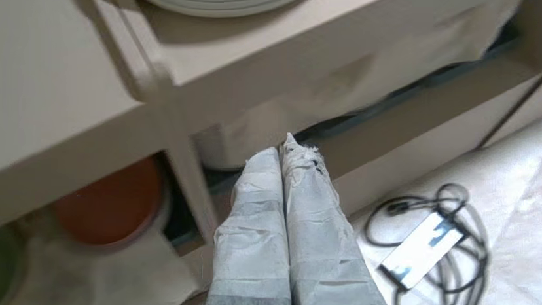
Measured from the camera, the surface at (106,82) is 0.36m away.
The segment joining the surface at (475,207) and the surface at (450,216) has a length of 0.09m.
Relative to the camera, the surface at (88,300) sits at a depth of 0.72m.
A string stretched from the surface at (516,202) to the surface at (88,300) would measure 1.03m.
Of the surface at (530,76) and the surface at (485,231), the camera is farther from the surface at (485,231).
